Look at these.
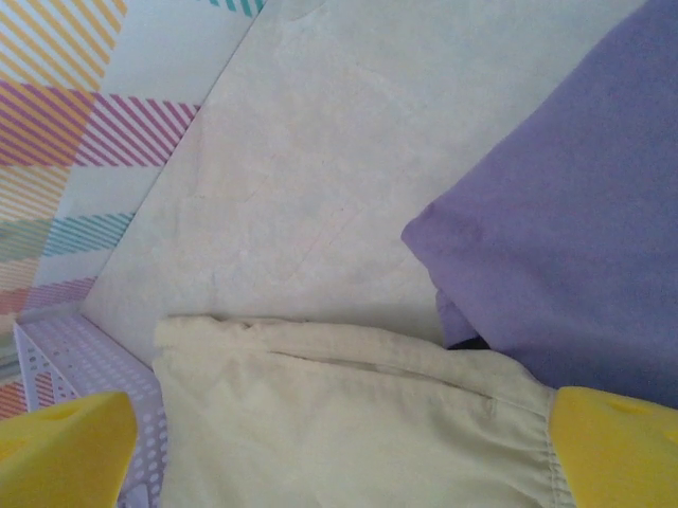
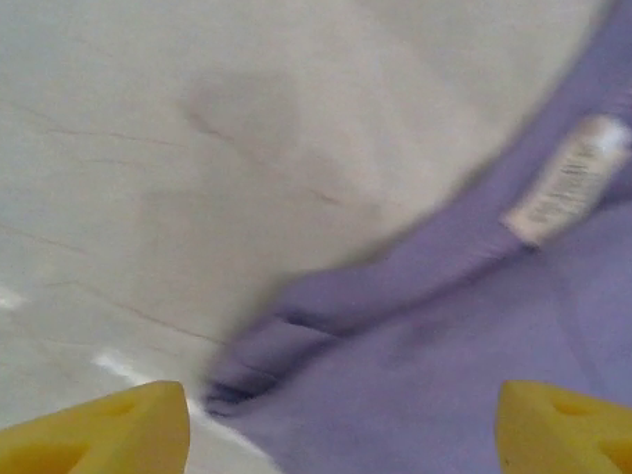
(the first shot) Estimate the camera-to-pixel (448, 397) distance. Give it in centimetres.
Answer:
About 19.7 centimetres.
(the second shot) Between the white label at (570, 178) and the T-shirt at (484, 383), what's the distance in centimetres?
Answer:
About 6.7 centimetres.
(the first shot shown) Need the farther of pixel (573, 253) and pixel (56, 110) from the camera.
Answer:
Pixel (56, 110).
